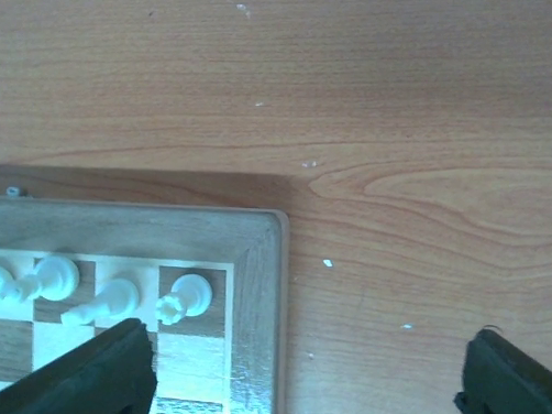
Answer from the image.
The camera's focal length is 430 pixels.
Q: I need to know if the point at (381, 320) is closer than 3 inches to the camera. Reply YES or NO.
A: NO.
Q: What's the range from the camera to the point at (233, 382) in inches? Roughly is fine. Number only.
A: 8
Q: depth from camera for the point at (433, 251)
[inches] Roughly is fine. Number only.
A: 8
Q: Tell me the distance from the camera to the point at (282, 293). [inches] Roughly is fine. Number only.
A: 8
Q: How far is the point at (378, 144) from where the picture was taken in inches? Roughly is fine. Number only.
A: 8
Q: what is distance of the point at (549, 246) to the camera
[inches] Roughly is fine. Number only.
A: 7
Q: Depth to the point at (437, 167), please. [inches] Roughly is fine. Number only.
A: 8
